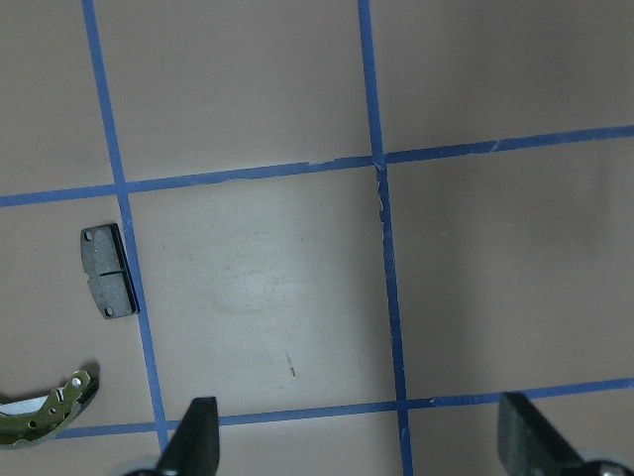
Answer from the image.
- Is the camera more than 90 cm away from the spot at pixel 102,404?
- No
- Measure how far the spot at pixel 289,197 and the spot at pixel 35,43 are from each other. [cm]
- Roughly 26.6 cm
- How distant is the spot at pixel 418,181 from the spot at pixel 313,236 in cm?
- Roughly 10.9 cm
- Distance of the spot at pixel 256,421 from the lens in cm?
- Roughly 46.0 cm
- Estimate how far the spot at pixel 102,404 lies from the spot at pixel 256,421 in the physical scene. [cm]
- Roughly 15.6 cm
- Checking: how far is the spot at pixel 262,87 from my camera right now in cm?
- Roughly 41.1 cm
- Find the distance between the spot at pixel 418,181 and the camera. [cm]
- Roughly 41.9 cm
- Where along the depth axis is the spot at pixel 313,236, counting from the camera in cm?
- Roughly 43.0 cm
